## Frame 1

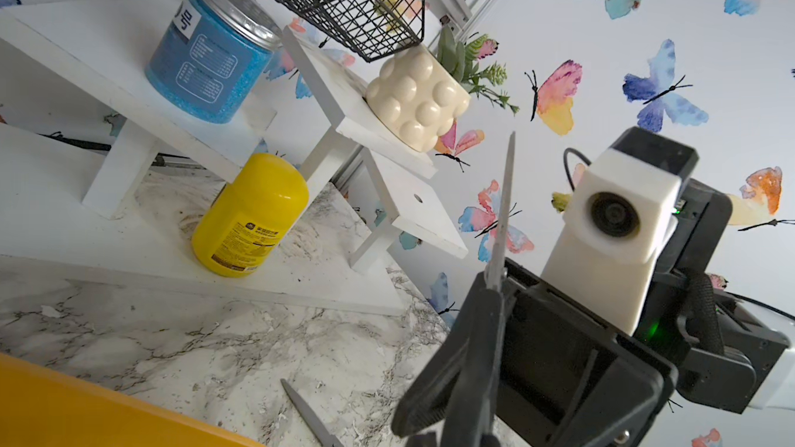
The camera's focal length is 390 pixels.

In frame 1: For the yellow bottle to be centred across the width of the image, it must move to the right.
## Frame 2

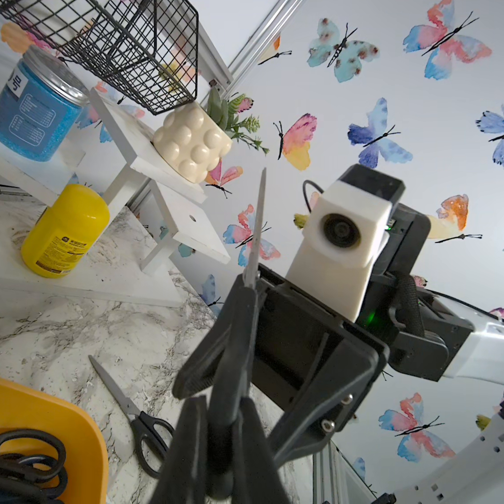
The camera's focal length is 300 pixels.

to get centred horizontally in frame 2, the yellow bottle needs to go right.
